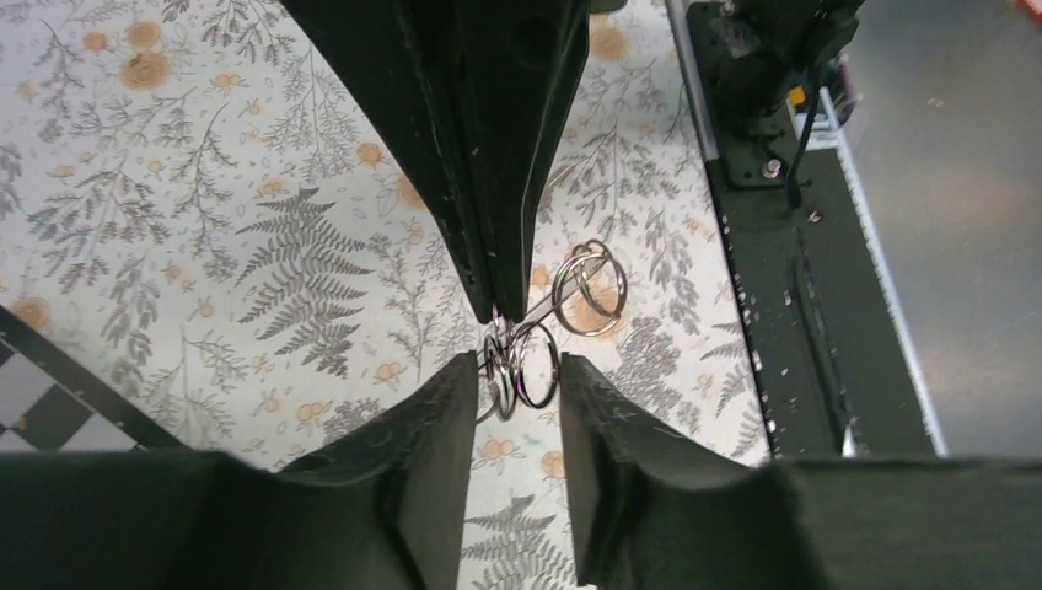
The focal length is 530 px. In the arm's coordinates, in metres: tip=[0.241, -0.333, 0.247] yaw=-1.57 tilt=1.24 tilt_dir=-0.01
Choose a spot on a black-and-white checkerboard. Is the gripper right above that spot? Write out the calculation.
Black-and-white checkerboard: at (63, 411)
Going straight down, the gripper lands at: (515, 367)
Offset right in the image ≈ -0.286 m
Offset up in the image ≈ 0.017 m (measured in the arm's xy plane; from this camera angle, the point appears below the landing spot)
Image right, in the arm's axes = (cos(yaw), sin(yaw)) = (cos(-1.57), sin(-1.57)) = (0.001, -1.000)
Image up, in the arm's axes = (-sin(yaw), cos(yaw)) = (1.000, 0.001)
Move = offset right * image right + offset up * image up = -0.286 * (0.001, -1.000) + 0.017 * (1.000, 0.001) = (0.017, 0.286) m
Goal = tip + move = (0.241, -0.333) + (0.017, 0.286) = (0.258, -0.047) m
Distance to move = sqrt(0.017^2 + 0.286^2) = 0.287 m
Lined up (within 0.02 m)? 0.287 >= 0.02, so no
